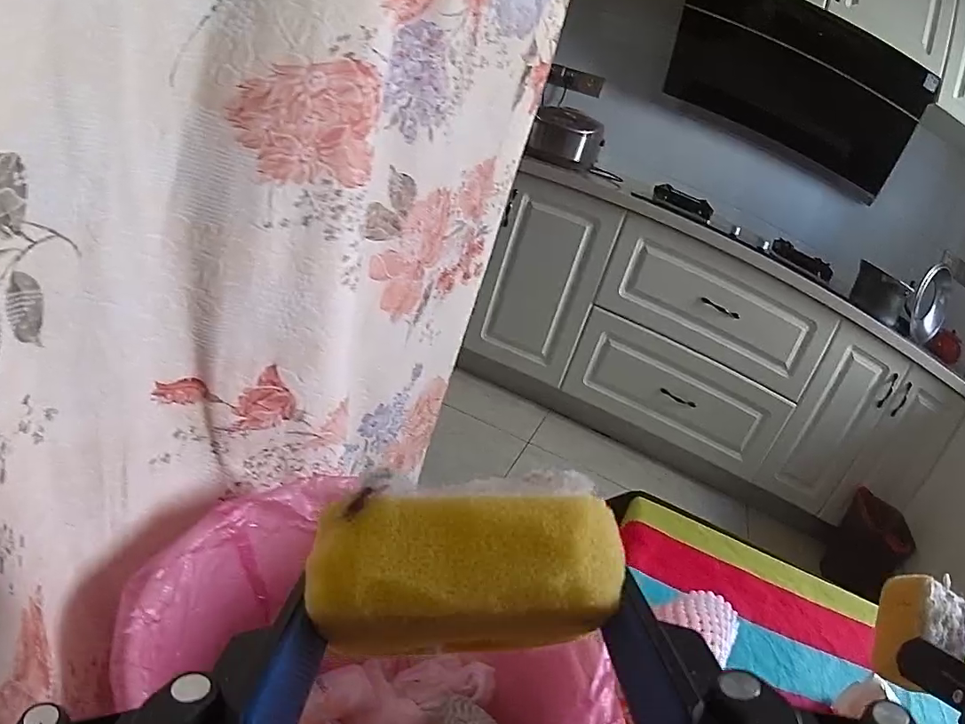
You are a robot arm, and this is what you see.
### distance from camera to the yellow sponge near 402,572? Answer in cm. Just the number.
9.4

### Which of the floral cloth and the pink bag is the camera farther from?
pink bag

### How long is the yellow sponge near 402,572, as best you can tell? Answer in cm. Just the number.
5.9

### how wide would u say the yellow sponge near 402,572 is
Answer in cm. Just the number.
3.0

